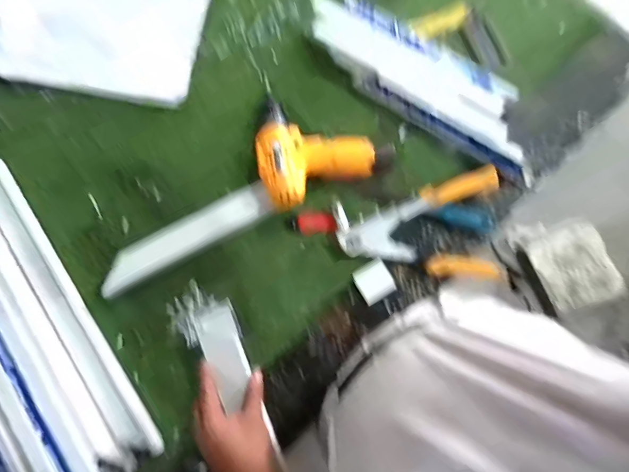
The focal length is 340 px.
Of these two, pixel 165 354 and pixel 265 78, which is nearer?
pixel 165 354

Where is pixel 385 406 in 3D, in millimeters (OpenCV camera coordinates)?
(62, 148, 299)

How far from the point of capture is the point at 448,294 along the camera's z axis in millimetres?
530

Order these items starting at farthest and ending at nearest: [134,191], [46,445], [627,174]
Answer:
[627,174] > [134,191] > [46,445]

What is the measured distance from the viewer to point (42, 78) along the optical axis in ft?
1.97

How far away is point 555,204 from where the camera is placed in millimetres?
1346

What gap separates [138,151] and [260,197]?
0.23 metres

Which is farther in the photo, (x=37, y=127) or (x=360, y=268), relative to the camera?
(x=37, y=127)

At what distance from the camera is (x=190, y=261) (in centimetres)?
52.4

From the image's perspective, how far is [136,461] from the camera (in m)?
0.49

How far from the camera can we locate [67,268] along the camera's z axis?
0.54m

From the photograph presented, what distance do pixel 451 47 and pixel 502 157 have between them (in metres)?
0.23

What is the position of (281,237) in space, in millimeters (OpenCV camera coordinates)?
(-51, 3, 531)

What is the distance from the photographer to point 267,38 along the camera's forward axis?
0.58m

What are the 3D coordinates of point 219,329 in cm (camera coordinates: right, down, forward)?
(-12.2, 12.0, 44.0)

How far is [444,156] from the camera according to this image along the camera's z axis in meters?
0.55

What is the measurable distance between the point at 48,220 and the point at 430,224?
61.0cm

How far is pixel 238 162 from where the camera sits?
0.56 metres

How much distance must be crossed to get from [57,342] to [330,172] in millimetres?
469

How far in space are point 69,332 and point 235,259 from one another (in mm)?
273

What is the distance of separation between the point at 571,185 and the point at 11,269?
1.61 m

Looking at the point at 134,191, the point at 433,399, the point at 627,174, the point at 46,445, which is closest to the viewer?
the point at 433,399

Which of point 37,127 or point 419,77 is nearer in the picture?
point 419,77
